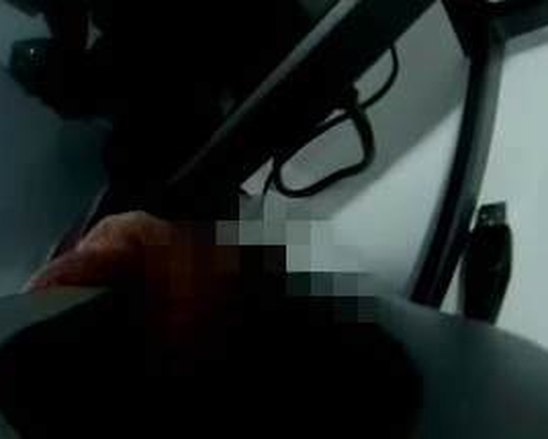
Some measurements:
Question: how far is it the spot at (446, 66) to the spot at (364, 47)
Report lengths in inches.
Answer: 6.1 inches

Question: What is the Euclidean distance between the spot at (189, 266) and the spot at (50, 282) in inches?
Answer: 1.7 inches

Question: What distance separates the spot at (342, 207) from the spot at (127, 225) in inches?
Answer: 5.6 inches

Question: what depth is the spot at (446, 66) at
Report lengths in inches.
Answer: 7.0 inches

